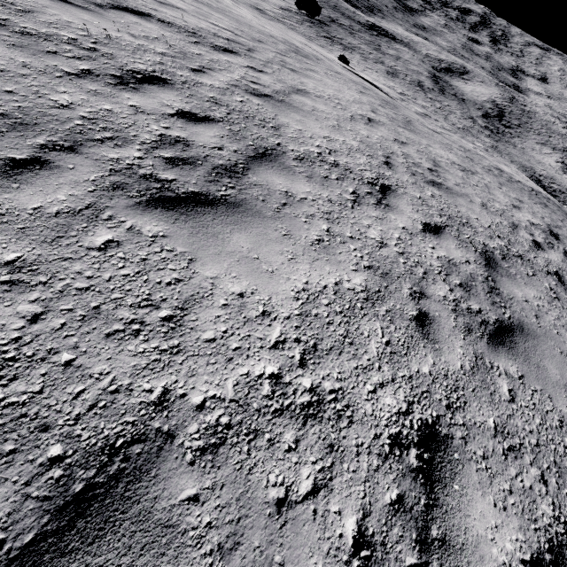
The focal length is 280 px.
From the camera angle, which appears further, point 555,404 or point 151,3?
point 151,3

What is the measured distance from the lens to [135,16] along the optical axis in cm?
631

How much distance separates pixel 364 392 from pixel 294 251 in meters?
1.56

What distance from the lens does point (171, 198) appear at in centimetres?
291

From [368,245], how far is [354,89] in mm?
9800

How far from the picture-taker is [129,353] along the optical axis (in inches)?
73.3

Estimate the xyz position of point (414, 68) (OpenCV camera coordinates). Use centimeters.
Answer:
(2732, -4492, 5928)

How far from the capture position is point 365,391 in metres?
2.30

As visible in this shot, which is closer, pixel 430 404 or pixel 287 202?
pixel 430 404

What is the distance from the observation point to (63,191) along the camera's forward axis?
2.47 metres

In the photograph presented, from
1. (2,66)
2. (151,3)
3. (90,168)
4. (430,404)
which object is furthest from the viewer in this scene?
(151,3)

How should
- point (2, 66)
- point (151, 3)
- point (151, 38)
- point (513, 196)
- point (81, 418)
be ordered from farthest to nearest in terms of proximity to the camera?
1. point (513, 196)
2. point (151, 3)
3. point (151, 38)
4. point (2, 66)
5. point (81, 418)

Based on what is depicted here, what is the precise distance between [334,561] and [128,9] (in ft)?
32.8

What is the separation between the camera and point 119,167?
2.90 m

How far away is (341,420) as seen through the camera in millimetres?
2080

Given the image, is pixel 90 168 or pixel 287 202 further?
pixel 287 202

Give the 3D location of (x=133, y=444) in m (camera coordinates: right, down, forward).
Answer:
(-0.83, 0.89, 1.57)

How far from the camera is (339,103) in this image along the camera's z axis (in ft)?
25.7

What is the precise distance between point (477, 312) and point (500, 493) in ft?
6.96

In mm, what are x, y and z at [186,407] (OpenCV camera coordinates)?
(-609, 781, 1778)

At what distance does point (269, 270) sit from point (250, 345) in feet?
2.76

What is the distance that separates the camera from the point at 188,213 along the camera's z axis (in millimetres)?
2867

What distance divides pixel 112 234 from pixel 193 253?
0.66 metres
